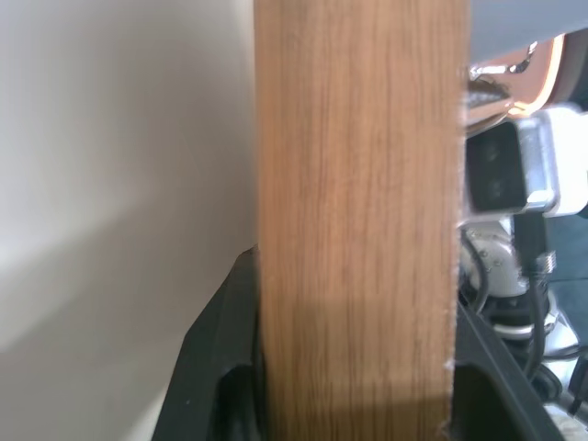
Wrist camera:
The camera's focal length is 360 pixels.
If I'm looking through this camera, how far away is the spot at <75, 234> (inches)? Answer in JSON. -> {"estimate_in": 3.3}
depth of the spot at <516, 166>
(in inches) Answer in JSON. -> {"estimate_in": 5.8}
I want to know how far the spot at <534, 136> is from the camera. (in inches) Answer in JSON. -> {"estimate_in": 5.6}
The spot at <495, 374> is how far from the camera (inches)? Answer in JSON. -> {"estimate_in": 2.2}
distance from camera to the spot at <353, 150> (inches)? Answer in JSON. -> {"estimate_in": 2.0}
I'm trying to figure out how much farther back the spot at <494, 202> is than the spot at <432, 349>. Any idea (inches)? Answer in JSON. -> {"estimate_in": 3.9}
In three-dimensional space, how far apart are the spot at <353, 150> and the spot at <75, 234> (inches)? Answer in JSON. -> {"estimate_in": 2.7}
